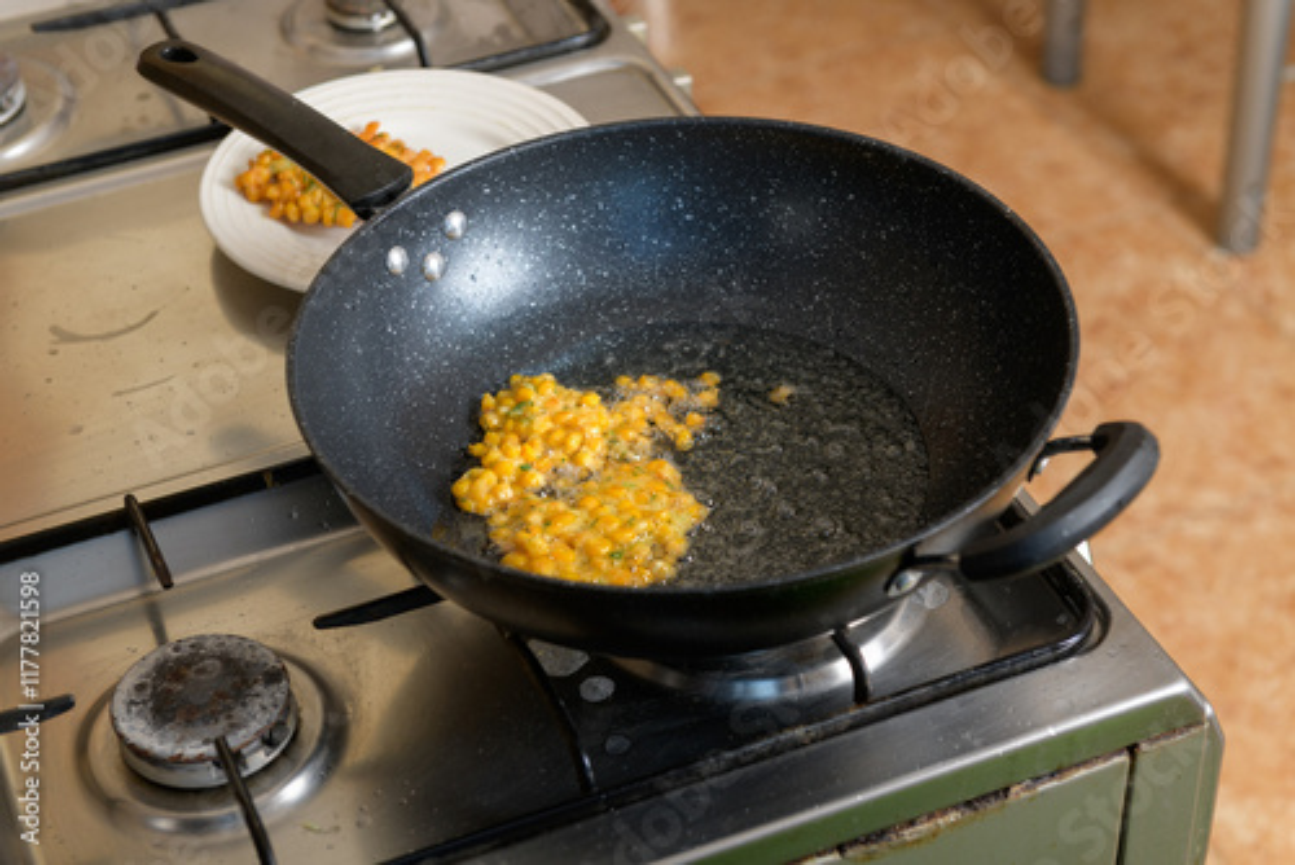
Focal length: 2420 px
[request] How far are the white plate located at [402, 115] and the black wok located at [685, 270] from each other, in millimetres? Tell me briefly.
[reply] Roughly 200 mm.
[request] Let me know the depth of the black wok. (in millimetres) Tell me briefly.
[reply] 1119 mm.
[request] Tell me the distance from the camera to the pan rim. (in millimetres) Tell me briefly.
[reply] Estimated at 849 mm.
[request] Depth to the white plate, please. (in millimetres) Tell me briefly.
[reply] It's about 1230 mm away.
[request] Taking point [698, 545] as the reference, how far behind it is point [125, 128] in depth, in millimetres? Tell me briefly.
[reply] Around 277 mm, I think.
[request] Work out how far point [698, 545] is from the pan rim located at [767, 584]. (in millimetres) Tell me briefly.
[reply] My estimate is 144 mm.
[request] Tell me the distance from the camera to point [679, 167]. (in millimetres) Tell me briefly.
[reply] Maybe 1103 mm.
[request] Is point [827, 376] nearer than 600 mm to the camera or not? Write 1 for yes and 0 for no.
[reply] 0
